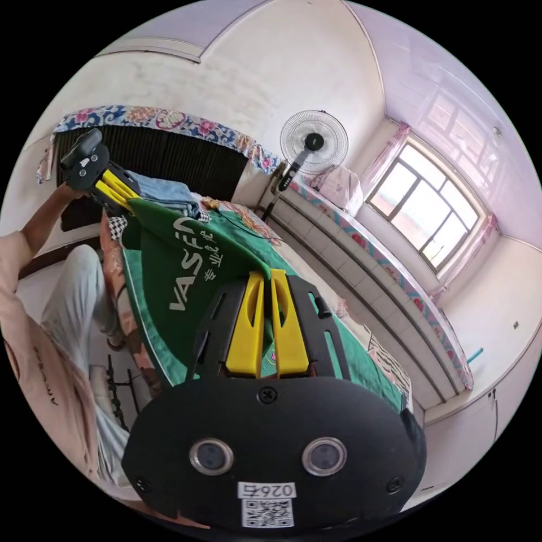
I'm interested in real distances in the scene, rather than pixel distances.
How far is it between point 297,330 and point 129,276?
64.1cm

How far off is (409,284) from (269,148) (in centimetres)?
239.7

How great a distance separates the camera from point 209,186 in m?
1.349

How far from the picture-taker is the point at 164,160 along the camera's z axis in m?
0.871

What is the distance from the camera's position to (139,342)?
335 millimetres

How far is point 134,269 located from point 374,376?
1082 millimetres

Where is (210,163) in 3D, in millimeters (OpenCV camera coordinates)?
(-549, -1032, 1185)

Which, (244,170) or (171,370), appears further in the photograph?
(244,170)

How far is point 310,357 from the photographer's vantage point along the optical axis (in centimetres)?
6.3

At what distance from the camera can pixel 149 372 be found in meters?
0.296

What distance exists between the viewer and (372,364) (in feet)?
1.860

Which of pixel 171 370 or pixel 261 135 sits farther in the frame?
pixel 261 135

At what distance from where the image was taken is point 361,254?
5.884ft

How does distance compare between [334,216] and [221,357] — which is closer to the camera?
[221,357]

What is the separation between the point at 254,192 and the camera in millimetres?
2000

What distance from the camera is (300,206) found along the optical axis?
2056mm

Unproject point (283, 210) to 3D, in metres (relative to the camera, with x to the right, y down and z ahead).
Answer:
(0.198, -0.964, 2.220)

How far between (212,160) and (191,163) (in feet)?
0.679

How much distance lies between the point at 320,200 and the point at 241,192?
39.83 inches

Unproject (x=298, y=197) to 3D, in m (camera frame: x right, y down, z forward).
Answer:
(0.396, -1.082, 2.018)

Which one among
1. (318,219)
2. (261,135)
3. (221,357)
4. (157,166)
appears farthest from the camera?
(318,219)

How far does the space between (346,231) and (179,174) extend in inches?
75.59

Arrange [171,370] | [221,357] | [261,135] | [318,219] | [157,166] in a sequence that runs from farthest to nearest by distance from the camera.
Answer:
[318,219], [261,135], [157,166], [171,370], [221,357]
